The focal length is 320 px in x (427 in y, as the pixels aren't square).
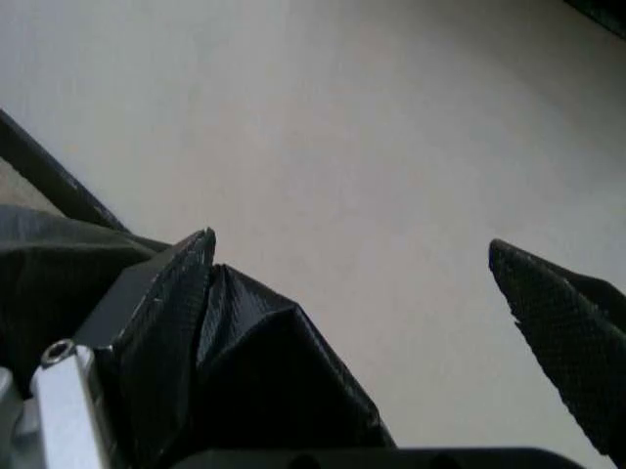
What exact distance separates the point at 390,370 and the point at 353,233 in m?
0.115

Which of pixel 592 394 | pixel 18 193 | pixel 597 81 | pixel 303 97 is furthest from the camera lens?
pixel 18 193

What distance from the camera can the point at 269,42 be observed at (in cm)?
27.3

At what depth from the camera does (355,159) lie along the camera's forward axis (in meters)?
0.271

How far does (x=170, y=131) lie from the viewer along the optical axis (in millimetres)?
344

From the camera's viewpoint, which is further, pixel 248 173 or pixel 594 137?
pixel 248 173

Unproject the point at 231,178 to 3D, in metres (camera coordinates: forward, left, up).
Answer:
(0.329, 0.080, 0.045)

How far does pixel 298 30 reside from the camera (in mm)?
260

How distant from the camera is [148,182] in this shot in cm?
38.0

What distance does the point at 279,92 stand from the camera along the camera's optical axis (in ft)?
0.925

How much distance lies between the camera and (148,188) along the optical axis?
1.255 ft

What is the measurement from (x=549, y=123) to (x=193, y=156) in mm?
316

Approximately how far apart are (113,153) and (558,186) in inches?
17.87

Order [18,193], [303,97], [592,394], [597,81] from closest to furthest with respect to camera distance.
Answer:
[592,394], [597,81], [303,97], [18,193]

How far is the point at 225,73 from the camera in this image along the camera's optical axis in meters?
0.297

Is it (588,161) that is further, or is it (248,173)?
(248,173)

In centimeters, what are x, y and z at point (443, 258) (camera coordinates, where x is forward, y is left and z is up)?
(26.5, -11.3, -1.4)

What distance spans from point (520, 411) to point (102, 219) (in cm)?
50.7

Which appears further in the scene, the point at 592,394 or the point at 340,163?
the point at 340,163

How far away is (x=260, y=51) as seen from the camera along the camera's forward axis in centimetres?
27.8

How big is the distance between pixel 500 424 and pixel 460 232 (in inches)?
5.77

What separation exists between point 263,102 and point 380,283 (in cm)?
16.6

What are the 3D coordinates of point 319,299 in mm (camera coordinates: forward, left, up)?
(327, -11, -49)
